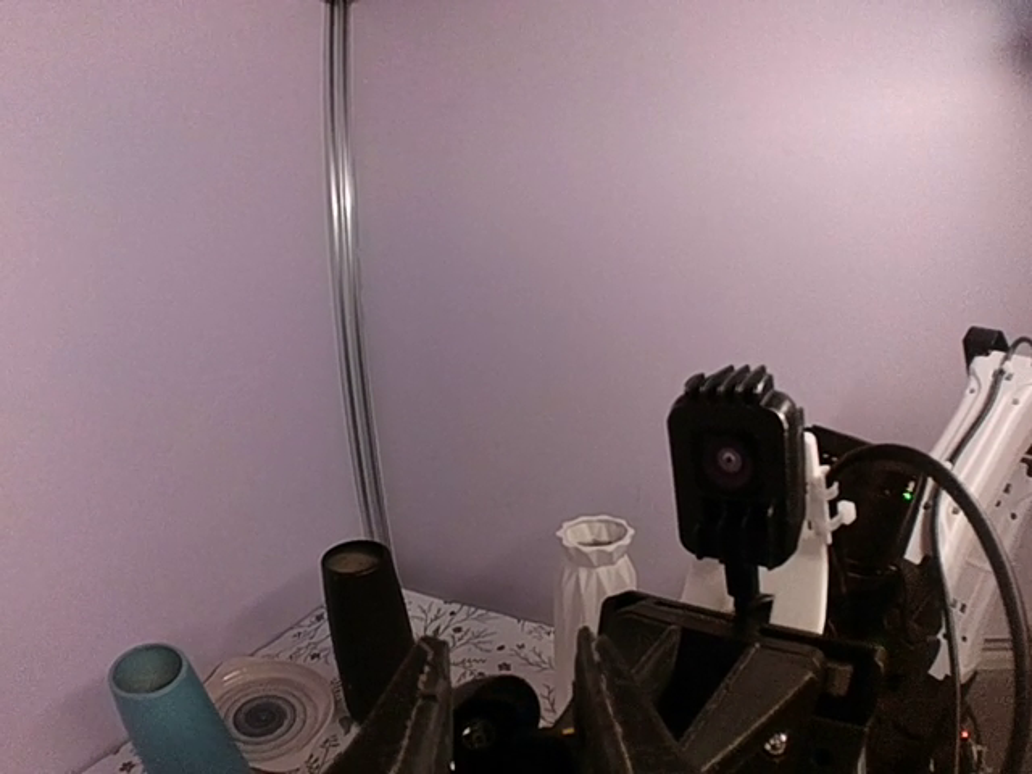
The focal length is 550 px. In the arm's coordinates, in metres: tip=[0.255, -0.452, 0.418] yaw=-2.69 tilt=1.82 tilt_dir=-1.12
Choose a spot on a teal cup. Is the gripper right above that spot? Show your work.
Teal cup: at (170, 710)
Going straight down, the gripper lands at: (514, 704)
Gap right in the image ≈ -0.257 m
Gap up in the image ≈ 0.164 m
Image right, in the arm's axes = (cos(yaw), sin(yaw)) = (cos(-2.69), sin(-2.69)) = (-0.900, -0.436)
Image up, in the arm's axes = (-sin(yaw), cos(yaw)) = (0.436, -0.900)
Move = gap right × image right + gap up × image up = -0.257 × (-0.900, -0.436) + 0.164 × (0.436, -0.900) = (0.303, -0.036) m
Goal = tip + move = (0.255, -0.452) + (0.303, -0.036) = (0.558, -0.488) m
Distance to move = √(0.303² + (-0.036)²) = 0.305 m
Lined up (within 0.02 m)? 0.305 ≥ 0.02, so no
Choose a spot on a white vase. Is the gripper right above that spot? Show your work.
White vase: at (594, 573)
Going straight down, the gripper lands at: (514, 704)
Gap right in the image ≈ 0.066 m
Gap up in the image ≈ 0.347 m
Image right, in the arm's axes = (cos(yaw), sin(yaw)) = (cos(-2.69), sin(-2.69)) = (-0.900, -0.436)
Image up, in the arm's axes = (-sin(yaw), cos(yaw)) = (0.436, -0.900)
Move = gap right × image right + gap up × image up = 0.066 × (-0.900, -0.436) + 0.347 × (0.436, -0.900) = (0.092, -0.341) m
Goal = tip + move = (0.255, -0.452) + (0.092, -0.341) = (0.347, -0.793) m
Distance to move = √(0.092² + (-0.341)²) = 0.353 m
Lined up (within 0.02 m)? 0.353 ≥ 0.02, so no
